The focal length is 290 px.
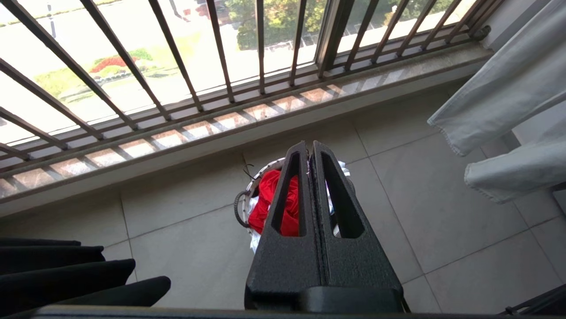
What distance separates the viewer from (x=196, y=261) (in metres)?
1.31

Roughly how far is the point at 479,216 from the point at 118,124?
1.70m

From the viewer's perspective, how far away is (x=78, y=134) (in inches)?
41.97

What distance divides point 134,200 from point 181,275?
0.41m

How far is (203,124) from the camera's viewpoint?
3.999 ft

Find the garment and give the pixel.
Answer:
[265,199]

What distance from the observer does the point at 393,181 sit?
145.0 cm

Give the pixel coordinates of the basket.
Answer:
(241, 208)

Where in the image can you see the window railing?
(177, 79)

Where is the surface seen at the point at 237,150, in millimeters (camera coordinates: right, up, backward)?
(-225, 59, -1441)

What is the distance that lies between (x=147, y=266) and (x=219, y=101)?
799 mm

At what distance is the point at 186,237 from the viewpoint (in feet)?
4.36

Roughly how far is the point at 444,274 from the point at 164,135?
139.4cm

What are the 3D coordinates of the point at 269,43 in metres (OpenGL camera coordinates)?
(-0.047, 0.433, -1.051)

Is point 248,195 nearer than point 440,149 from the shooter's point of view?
Yes

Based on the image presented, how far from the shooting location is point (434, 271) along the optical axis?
1.32 meters

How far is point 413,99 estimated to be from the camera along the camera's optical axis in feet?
5.31

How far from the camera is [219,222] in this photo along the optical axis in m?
1.36
